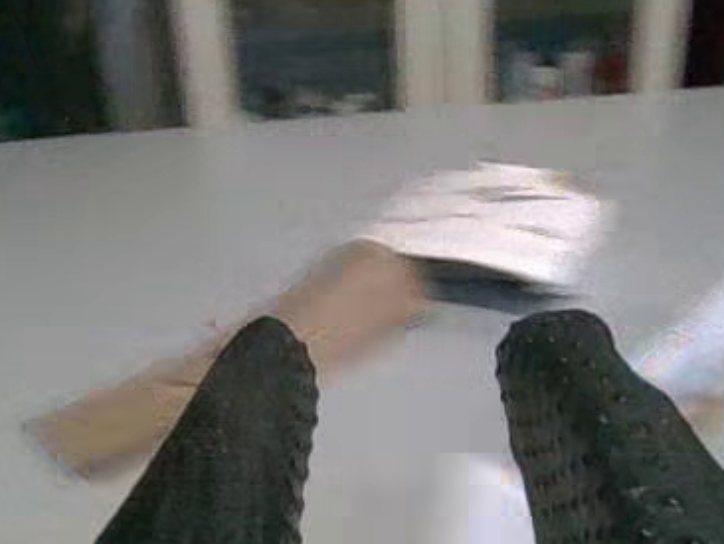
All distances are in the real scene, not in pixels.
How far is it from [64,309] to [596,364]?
34.9 cm

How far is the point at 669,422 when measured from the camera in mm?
74

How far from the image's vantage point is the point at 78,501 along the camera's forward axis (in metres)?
0.249

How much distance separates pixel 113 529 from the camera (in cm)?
6.6

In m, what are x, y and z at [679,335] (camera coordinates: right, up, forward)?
(0.114, -0.023, 0.292)

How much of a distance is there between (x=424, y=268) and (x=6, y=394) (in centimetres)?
18.3

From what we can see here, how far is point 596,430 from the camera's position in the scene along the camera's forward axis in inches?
2.90

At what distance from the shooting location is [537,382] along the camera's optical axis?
0.093 m

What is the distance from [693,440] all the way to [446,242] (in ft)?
0.972

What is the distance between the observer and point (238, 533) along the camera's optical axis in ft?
0.210

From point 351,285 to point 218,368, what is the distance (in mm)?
255

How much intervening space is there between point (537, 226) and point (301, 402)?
304 mm

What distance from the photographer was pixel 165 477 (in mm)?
69

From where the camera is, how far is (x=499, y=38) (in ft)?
3.872

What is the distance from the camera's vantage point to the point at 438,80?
1.143 meters

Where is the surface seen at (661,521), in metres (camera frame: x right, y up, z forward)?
(0.023, -0.020, 0.063)

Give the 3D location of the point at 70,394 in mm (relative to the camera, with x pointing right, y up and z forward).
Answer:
(-114, -48, 311)

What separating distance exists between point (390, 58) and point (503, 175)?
733mm
